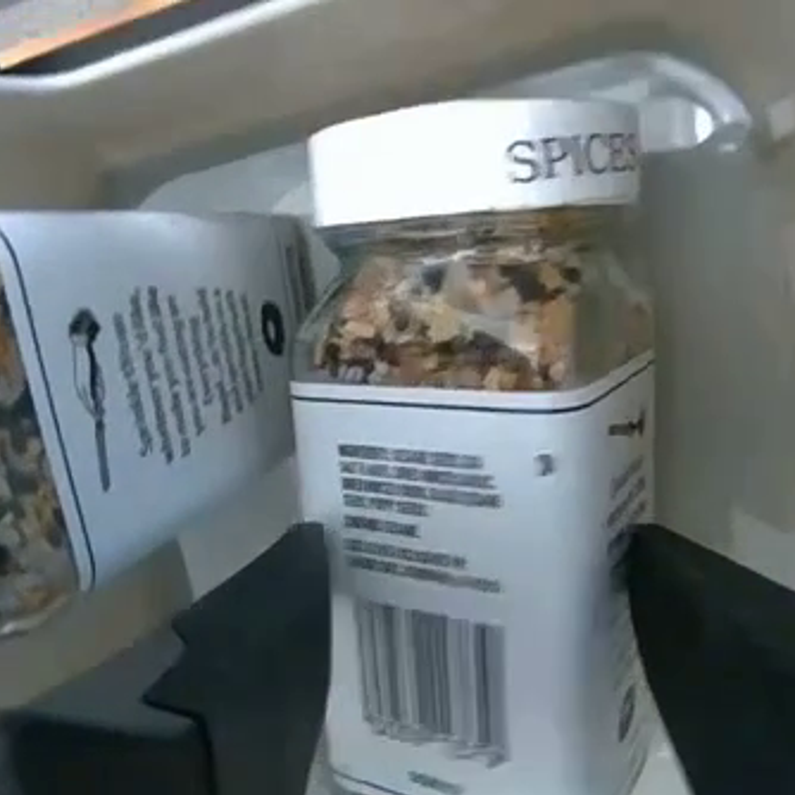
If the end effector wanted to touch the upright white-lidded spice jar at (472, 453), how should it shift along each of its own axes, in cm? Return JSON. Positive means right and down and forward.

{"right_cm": -0.2, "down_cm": -2.2, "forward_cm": -1.1}

